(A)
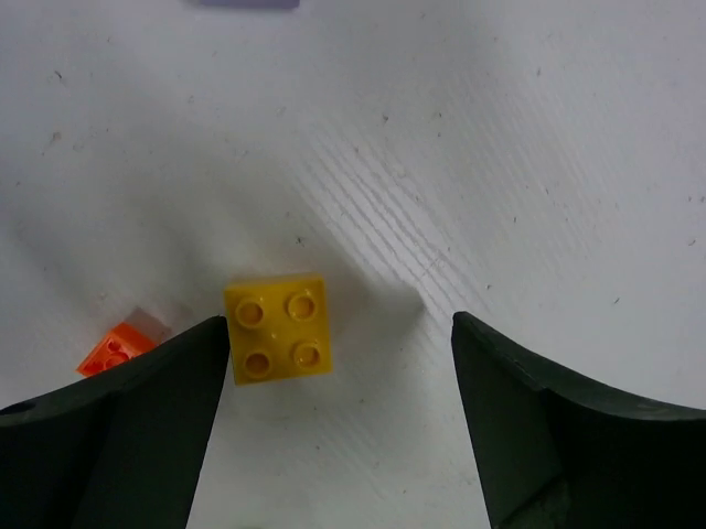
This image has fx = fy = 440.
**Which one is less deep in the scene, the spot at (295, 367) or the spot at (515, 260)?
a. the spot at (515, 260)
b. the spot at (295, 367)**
b.

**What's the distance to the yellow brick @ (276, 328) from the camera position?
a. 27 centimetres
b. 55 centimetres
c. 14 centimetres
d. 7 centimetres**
c.

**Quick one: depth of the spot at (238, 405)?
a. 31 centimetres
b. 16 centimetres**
b.

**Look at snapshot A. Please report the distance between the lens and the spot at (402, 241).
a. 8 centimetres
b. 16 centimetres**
b.

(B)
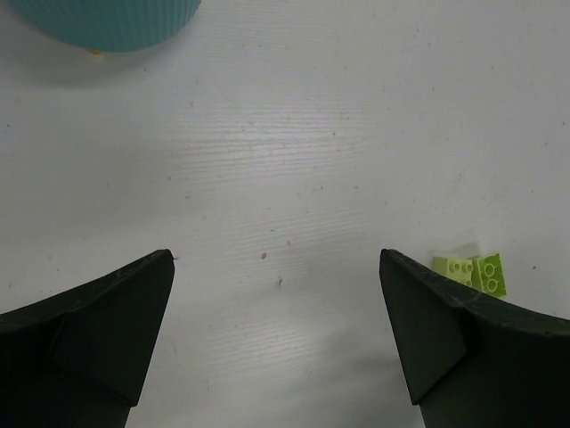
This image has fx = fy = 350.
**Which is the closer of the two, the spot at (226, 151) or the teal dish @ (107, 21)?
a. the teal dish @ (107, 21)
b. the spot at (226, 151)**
a.

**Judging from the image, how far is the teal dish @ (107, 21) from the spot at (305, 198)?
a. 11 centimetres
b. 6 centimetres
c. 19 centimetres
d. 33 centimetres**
c.

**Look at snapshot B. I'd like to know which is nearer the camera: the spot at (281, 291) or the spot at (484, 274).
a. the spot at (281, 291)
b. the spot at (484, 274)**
a.

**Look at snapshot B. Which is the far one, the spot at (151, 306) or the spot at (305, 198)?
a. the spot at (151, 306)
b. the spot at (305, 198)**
b.

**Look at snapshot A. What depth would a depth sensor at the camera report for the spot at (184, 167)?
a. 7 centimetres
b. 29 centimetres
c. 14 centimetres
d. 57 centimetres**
c.

